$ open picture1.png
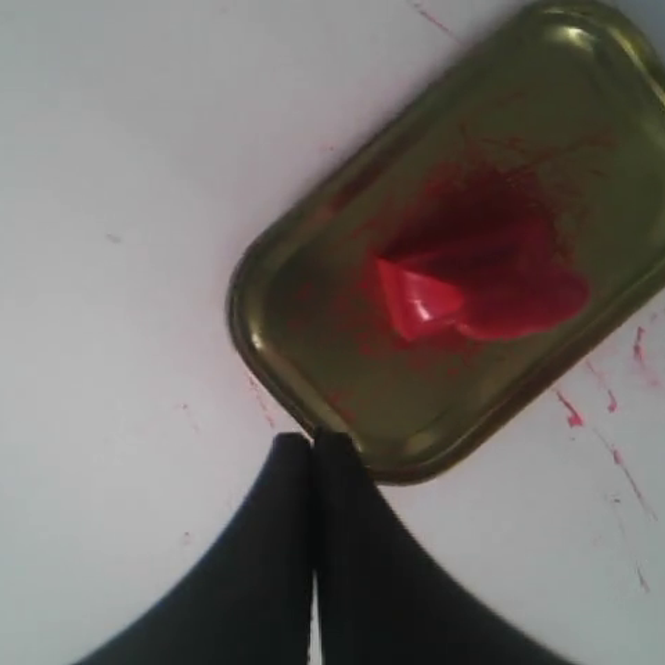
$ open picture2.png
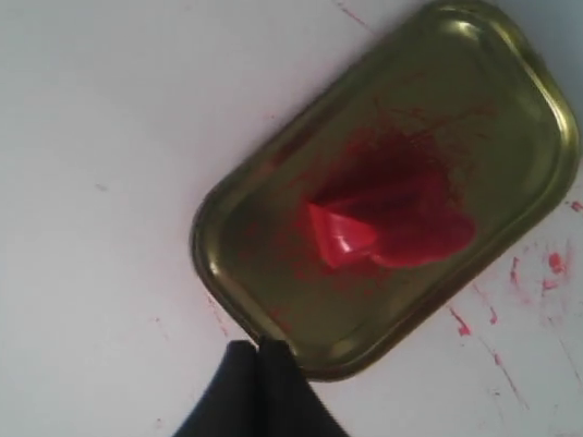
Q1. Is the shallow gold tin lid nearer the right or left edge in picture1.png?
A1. Right

